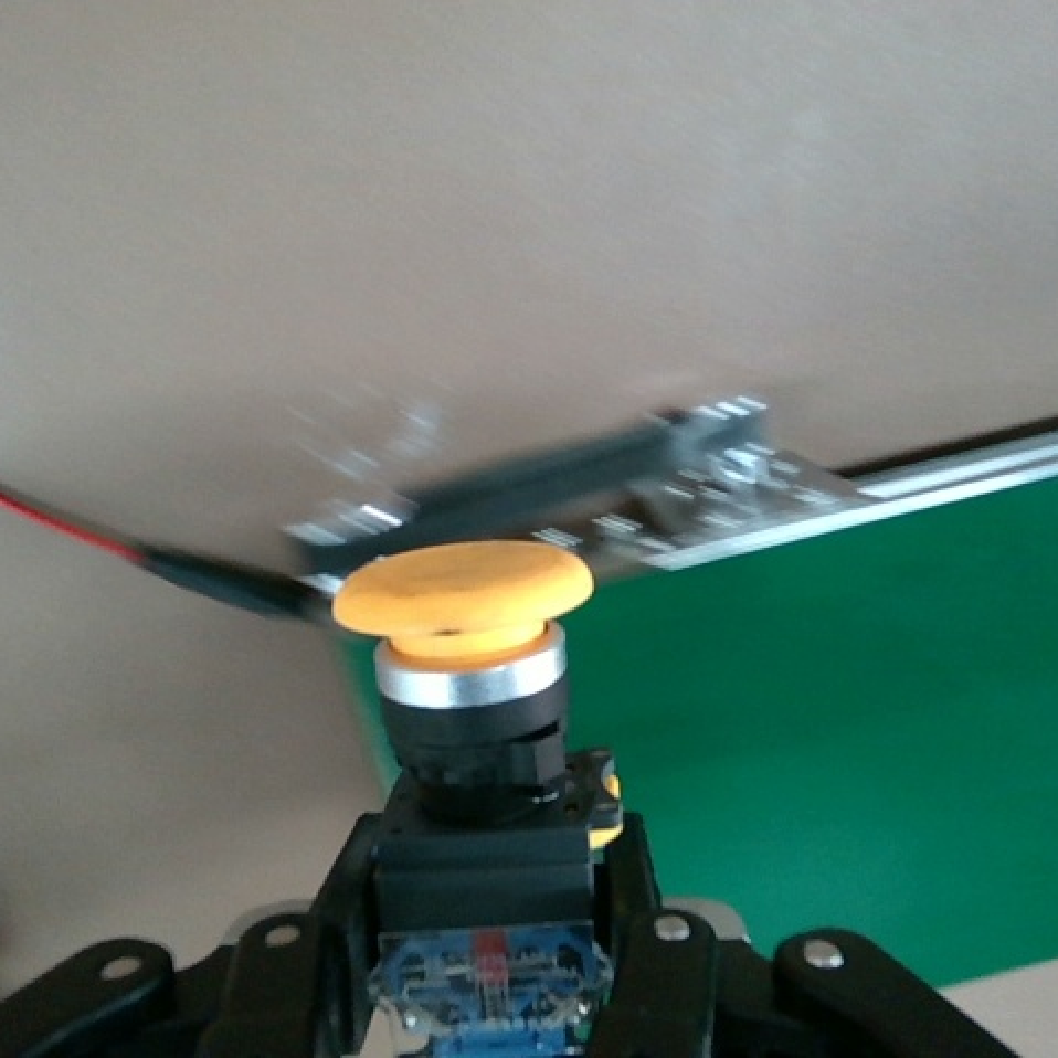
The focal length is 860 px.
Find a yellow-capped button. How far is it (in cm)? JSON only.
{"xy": [456, 604], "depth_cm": 12.2}
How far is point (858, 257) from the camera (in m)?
0.254
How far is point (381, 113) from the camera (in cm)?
23.1
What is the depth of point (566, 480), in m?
0.213
